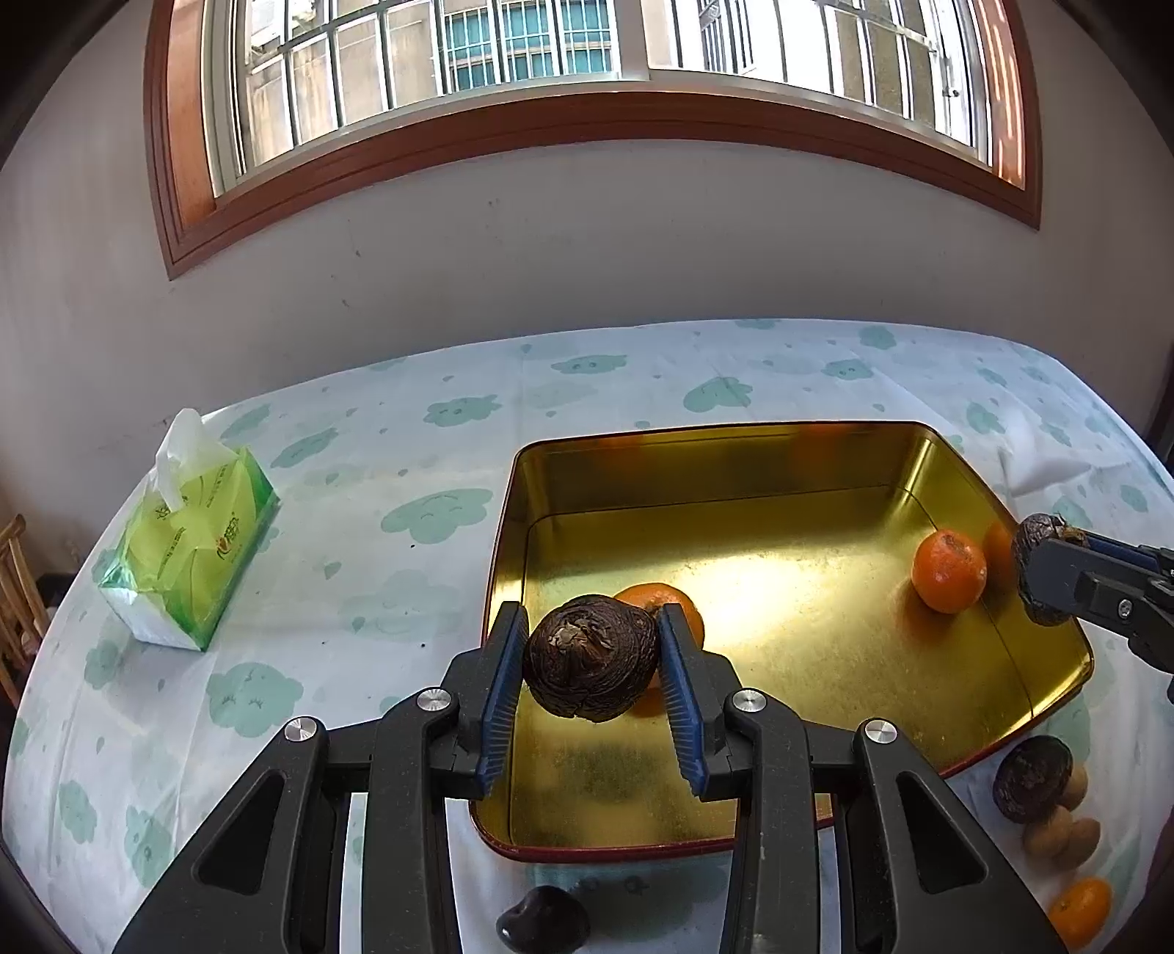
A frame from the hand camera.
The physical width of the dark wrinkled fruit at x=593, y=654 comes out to 3.2 cm.
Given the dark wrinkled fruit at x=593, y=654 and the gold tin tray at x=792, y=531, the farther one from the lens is the gold tin tray.
